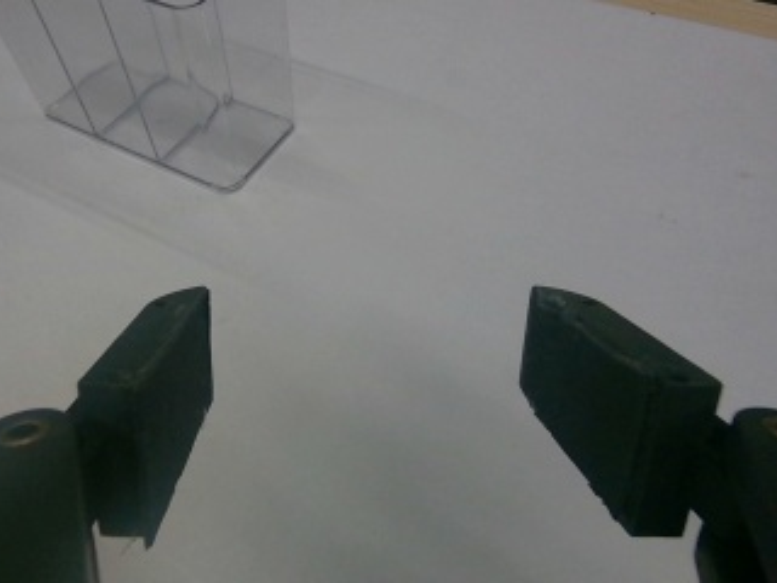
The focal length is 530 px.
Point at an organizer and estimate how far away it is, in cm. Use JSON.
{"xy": [159, 74], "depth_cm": 20.2}
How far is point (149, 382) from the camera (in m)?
0.07
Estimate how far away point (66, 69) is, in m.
0.23
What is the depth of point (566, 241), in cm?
22.3
